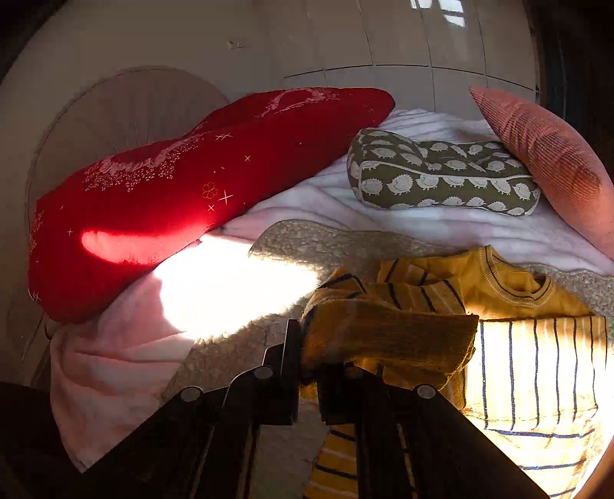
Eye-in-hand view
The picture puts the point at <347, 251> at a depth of 345 mm.
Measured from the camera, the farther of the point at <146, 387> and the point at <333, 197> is the point at <333, 197>.
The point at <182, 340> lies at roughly 312 mm from the camera.
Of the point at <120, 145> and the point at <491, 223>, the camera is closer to the point at <491, 223>.
